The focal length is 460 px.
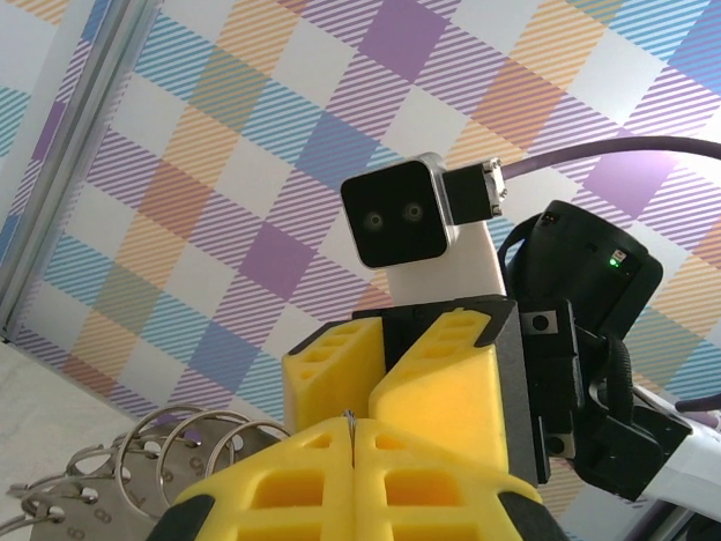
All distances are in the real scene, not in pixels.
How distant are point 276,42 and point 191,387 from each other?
1.735 feet

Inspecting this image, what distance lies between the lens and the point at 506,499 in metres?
0.061

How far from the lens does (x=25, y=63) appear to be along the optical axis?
1.729 feet

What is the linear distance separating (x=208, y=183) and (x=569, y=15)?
0.531 meters

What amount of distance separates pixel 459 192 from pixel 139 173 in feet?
1.998

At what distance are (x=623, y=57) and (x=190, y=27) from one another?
22.71 inches

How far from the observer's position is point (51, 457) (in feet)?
1.713

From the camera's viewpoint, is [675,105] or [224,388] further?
[224,388]

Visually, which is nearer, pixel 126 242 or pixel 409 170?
pixel 409 170

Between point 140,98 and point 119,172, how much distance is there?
11.1 centimetres

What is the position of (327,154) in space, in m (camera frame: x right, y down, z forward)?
(-0.046, -0.162, 0.634)

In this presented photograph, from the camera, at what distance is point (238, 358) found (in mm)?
696

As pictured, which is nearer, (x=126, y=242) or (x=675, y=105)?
(x=675, y=105)

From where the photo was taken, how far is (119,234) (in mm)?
677

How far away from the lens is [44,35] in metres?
0.531

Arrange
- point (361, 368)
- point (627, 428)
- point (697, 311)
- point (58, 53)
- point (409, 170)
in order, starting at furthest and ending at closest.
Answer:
point (697, 311) → point (58, 53) → point (627, 428) → point (409, 170) → point (361, 368)

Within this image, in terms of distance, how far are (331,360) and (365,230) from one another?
71mm

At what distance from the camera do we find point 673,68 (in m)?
0.583

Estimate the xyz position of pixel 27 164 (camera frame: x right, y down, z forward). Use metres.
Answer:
(-0.458, -0.145, 0.608)

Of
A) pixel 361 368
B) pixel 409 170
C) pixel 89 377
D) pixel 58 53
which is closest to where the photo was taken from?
pixel 361 368

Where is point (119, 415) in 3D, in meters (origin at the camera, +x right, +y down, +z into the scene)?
(-0.346, 0.209, 0.639)

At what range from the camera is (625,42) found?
58.1cm

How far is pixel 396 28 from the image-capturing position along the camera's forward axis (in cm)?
59.8
